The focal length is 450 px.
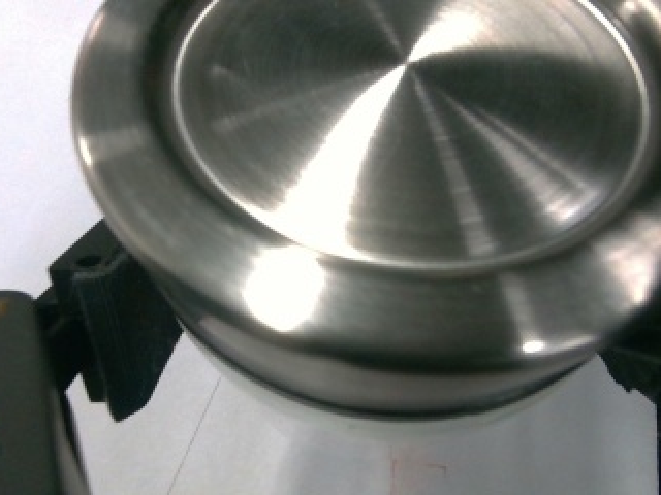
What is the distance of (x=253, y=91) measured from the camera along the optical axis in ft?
0.250

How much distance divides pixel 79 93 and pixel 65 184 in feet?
0.707

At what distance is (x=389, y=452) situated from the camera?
0.198 m

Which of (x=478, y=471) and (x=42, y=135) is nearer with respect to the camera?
(x=478, y=471)

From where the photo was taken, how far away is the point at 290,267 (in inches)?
2.42

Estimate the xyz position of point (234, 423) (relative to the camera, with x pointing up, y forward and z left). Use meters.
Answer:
(-0.079, 0.202, 0.043)

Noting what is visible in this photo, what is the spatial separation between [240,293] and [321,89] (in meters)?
0.038

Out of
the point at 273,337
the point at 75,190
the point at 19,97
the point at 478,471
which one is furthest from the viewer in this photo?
the point at 19,97

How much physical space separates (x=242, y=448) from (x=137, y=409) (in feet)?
0.408

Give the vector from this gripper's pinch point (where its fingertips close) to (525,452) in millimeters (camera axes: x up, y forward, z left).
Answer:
(-98, 91, -80)

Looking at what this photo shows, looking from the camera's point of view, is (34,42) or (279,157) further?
(34,42)

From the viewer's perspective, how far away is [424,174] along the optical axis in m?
0.069

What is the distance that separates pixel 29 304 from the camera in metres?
0.074

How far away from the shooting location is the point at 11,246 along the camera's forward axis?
24.0 centimetres

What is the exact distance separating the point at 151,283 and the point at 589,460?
8.20 inches

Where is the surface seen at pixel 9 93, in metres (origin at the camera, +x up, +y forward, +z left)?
(0.098, 0.291, 0.205)

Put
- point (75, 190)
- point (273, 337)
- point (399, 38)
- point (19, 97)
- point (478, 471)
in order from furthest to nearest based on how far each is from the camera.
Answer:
1. point (19, 97)
2. point (75, 190)
3. point (478, 471)
4. point (399, 38)
5. point (273, 337)

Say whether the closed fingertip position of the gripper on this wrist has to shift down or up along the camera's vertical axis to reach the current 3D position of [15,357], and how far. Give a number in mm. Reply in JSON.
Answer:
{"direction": "down", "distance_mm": 20}

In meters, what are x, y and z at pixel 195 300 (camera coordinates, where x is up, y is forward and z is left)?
(-0.007, 0.062, 0.019)

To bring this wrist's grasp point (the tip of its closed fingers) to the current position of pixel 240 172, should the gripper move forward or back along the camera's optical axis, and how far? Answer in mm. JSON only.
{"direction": "back", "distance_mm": 38}

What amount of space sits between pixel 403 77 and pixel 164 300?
0.206 ft

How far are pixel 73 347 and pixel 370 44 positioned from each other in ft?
0.244

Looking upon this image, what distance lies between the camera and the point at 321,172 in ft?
0.229

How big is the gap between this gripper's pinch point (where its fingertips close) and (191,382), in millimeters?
142

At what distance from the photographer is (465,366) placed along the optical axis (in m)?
0.057

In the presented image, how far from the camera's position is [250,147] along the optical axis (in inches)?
2.82

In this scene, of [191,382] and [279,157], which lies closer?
[279,157]
